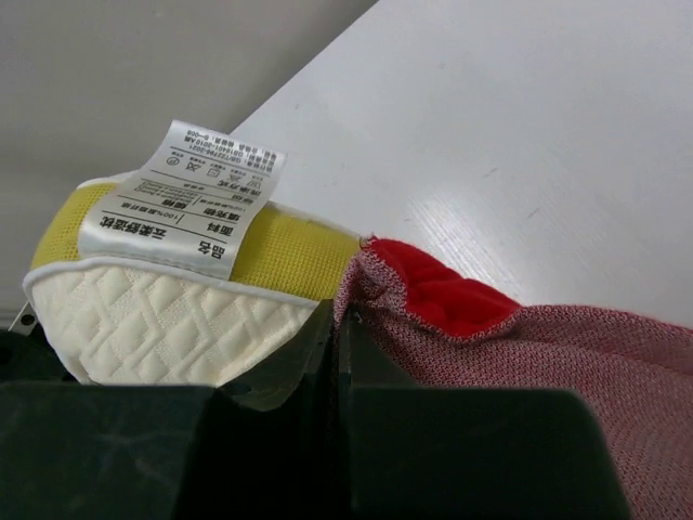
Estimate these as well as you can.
which one closer to camera, pixel [627, 199] or the label at [185, 207]?
=> the label at [185, 207]
Please tell me the depth of pixel [586, 271] as seen from the camera.
=> 39.5 cm
please estimate depth for pixel [408, 359]
=> 12.9 cm
Estimate the distance that separates the label at [185, 207] and pixel [108, 377].
=> 6.4 cm
Distance of pixel [108, 377] from camera < 36 cm?
=> yep
Can you tell if pixel [269, 69] is more than 80 cm away from the camera?
=> nope
How far apart are pixel [627, 199] and pixel [408, 359] in real space, point to point?
=> 36.5 cm
Give me the depth of pixel [651, 151].
=> 39.4 cm
